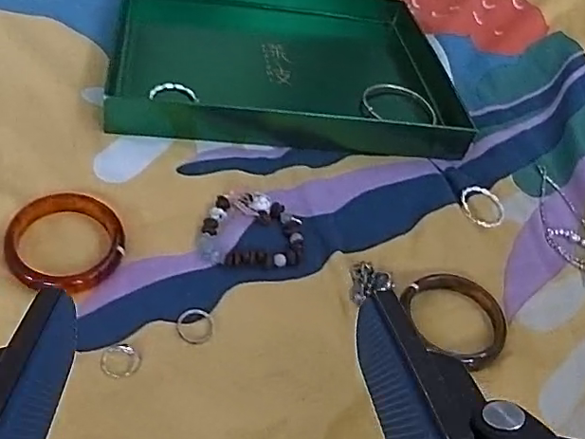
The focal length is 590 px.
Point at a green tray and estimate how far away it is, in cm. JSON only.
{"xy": [279, 62], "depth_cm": 53.5}
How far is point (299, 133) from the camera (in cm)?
44.3
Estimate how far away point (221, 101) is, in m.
0.479
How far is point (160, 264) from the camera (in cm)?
35.5
